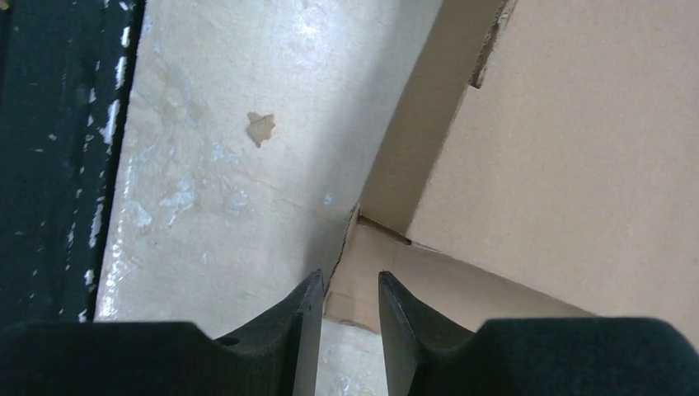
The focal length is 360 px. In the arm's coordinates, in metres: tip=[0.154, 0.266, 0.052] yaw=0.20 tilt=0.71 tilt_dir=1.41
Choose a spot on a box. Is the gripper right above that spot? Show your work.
Box: pixel (532, 181)
Spot straight below the gripper: (328, 239)
Gap right in the picture: about 0.069 m
Gap up in the picture: about 0.036 m
Picture right, in the arm's axes = (cos(yaw), sin(yaw)) = (cos(0.20), sin(0.20)) = (0.980, 0.199)
Picture up, in the arm's axes = (-sin(yaw), cos(yaw)) = (-0.199, 0.980)
Move = gap right * picture right + gap up * picture up = 0.069 * (0.980, 0.199) + 0.036 * (-0.199, 0.980) = (0.060, 0.049) m
Target = tip + move = (0.154, 0.266) + (0.060, 0.049) = (0.214, 0.315) m
Length of the move = sqrt(0.060^2 + 0.049^2) = 0.077 m
Lined up (within 0.02 m)? 0.077 >= 0.02, so no
